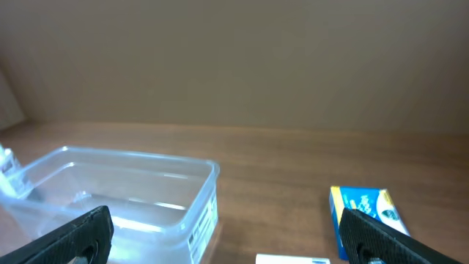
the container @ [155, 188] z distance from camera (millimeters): 397
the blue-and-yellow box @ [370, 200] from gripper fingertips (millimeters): 317
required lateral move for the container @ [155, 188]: left
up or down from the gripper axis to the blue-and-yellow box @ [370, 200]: down
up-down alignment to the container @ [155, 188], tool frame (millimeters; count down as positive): 180
